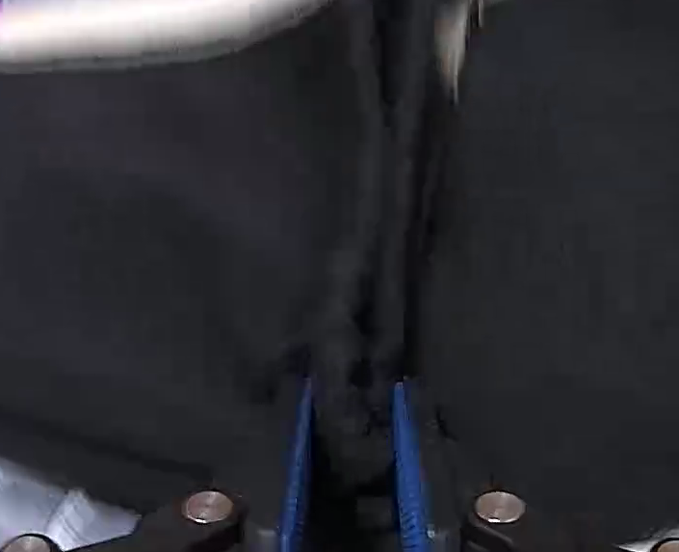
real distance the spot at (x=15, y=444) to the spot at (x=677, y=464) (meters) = 0.19
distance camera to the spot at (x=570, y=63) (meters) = 0.18
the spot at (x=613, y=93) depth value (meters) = 0.17
